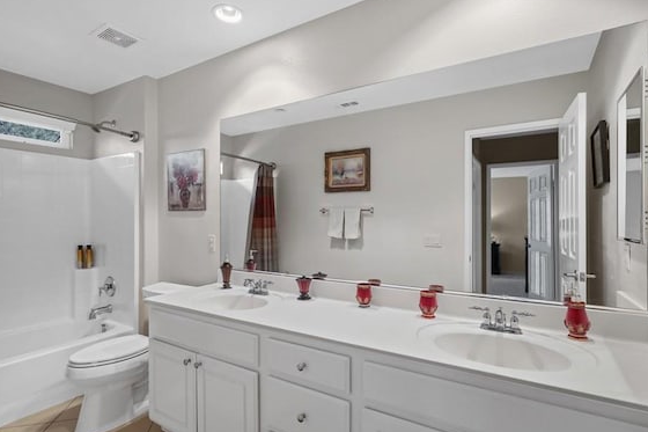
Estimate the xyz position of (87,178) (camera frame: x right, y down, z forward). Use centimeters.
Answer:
(-215, -34, 310)

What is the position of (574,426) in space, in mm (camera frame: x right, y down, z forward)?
(664, 558, 880)

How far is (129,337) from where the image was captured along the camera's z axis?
2.45m

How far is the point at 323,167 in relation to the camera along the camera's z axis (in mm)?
1977

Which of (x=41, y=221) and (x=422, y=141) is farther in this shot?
(x=41, y=221)

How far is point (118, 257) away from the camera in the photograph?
2.83 m

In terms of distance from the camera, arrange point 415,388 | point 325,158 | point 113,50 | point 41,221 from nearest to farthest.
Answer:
point 415,388
point 325,158
point 113,50
point 41,221

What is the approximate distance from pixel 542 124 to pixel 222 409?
6.26ft

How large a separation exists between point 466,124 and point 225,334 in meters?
1.50

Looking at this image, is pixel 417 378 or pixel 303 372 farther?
pixel 303 372

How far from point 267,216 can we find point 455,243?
1162mm

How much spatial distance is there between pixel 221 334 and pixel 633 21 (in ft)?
6.83

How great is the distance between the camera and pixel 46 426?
217cm

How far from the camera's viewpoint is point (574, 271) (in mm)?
1345

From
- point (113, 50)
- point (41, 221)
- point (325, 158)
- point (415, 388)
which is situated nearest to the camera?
point (415, 388)

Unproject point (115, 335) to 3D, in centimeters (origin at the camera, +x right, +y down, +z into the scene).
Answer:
(-159, 91, 257)

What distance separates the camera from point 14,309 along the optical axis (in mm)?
2630

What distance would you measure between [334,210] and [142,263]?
1748mm

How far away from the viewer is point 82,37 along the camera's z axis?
217cm

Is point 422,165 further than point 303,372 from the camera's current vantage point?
Yes

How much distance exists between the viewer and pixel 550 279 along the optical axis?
139 cm

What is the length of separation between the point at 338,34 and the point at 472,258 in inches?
54.4

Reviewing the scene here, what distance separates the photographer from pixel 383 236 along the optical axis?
177 centimetres
